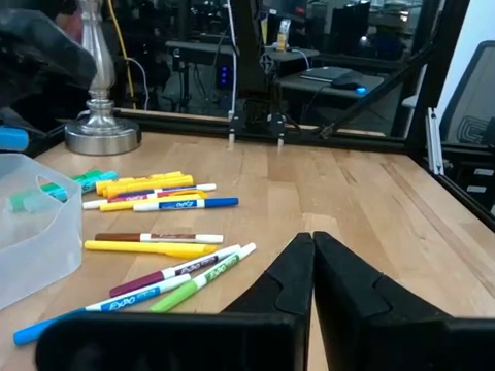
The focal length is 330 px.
Fingertips to the blue marker at (210, 202), what's the distance in centimetres? No need to be exact.
36cm from the fingertips.

